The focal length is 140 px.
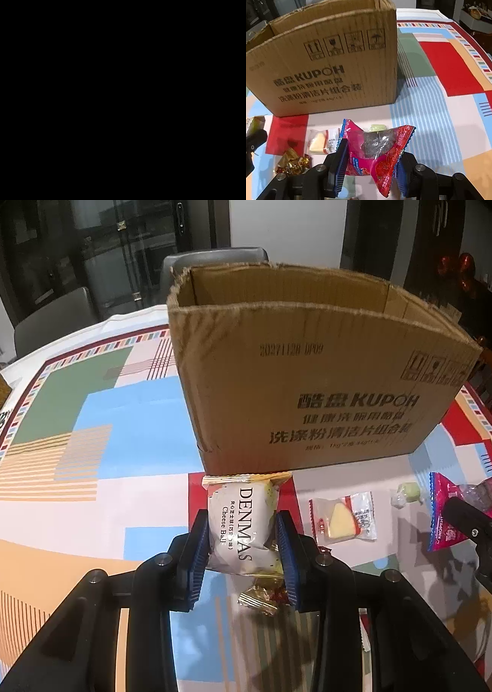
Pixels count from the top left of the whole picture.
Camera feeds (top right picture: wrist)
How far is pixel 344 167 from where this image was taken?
8.7 cm

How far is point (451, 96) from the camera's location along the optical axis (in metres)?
0.216

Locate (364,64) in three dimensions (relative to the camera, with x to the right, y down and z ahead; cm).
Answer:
(-0.5, -3.9, 14.8)

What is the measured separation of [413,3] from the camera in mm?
1017

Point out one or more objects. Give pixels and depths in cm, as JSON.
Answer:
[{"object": "box", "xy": [324, 71], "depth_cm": 15.2}]

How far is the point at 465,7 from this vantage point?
4.556 ft

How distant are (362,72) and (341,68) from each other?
0.024 meters

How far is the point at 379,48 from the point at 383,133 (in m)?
0.084

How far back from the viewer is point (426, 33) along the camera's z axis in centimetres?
34.9

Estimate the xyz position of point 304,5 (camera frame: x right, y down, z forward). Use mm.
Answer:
(-670, -997, 1068)

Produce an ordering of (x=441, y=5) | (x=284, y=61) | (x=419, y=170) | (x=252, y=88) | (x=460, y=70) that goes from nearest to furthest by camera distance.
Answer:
1. (x=419, y=170)
2. (x=284, y=61)
3. (x=252, y=88)
4. (x=460, y=70)
5. (x=441, y=5)

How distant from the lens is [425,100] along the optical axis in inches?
8.60

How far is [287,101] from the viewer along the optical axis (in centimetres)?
19.1

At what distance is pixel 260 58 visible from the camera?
0.392 ft

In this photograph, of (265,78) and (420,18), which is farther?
(420,18)

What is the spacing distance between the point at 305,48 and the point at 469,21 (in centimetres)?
231.9

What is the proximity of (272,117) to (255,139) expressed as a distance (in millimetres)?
139

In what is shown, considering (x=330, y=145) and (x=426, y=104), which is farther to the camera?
(x=426, y=104)
